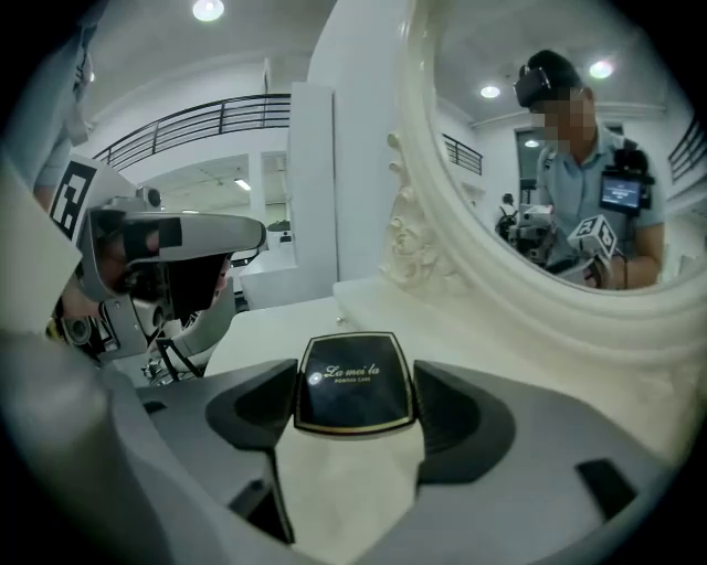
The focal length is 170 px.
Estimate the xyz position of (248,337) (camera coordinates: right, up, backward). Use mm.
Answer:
(-244, -133, -334)

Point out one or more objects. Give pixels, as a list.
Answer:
- railed balcony (210,116)

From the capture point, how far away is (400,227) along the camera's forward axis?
1.003 feet

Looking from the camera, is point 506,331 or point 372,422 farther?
point 506,331

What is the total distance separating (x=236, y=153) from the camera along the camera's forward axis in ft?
5.938

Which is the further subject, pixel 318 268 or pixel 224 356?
pixel 318 268

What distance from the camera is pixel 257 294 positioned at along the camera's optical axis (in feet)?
2.864

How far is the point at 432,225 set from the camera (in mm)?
227

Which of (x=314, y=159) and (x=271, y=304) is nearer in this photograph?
(x=314, y=159)

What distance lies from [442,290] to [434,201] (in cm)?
13.5

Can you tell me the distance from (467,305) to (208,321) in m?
0.842

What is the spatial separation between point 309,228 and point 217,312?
2.083ft

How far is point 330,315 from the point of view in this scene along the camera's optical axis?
1.387ft

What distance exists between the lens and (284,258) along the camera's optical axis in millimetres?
1137

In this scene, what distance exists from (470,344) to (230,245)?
0.268m

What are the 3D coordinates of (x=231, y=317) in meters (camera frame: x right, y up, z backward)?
(-0.617, -0.191, -0.716)

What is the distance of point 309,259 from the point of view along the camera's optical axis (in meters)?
0.963

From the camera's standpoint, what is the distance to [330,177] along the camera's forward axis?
0.849 m
